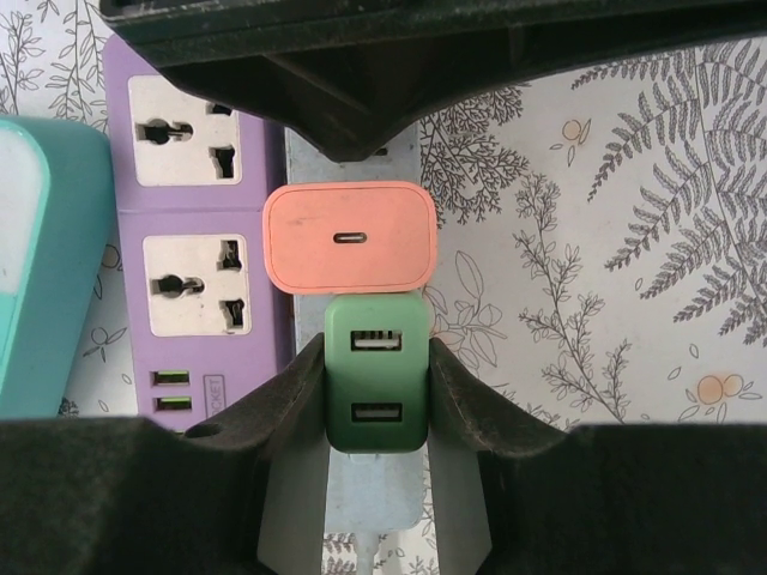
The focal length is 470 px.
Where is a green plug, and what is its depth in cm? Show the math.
Position in the image: (376, 332)
Edges: (376, 295), (376, 452)
Apparent size = 452 - 295 = 157 px
Real size ≈ 4.0 cm
Distance = focal length · real size / apparent size = 470 · 4.0 / 157 = 12.0 cm
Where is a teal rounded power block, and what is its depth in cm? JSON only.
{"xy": [56, 188], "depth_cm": 13.4}
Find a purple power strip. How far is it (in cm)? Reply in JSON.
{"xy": [204, 347], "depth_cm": 15.9}
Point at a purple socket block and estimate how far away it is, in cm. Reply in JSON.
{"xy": [228, 365], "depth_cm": 16.1}
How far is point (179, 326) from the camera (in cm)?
15.8
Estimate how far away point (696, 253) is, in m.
0.19
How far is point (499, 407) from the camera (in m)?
0.08
